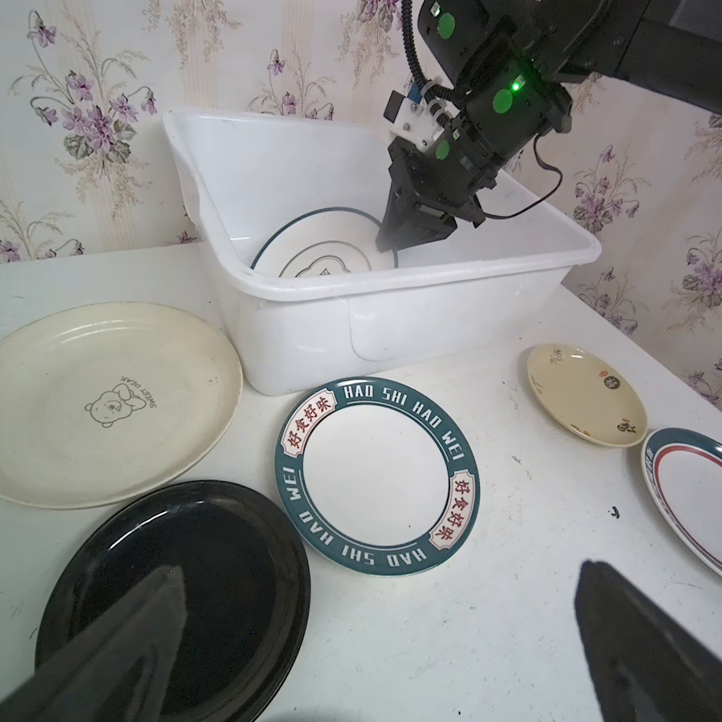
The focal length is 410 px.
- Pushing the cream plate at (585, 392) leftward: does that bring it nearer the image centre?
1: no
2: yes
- 2
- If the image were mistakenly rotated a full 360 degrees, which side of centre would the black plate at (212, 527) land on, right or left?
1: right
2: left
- 2
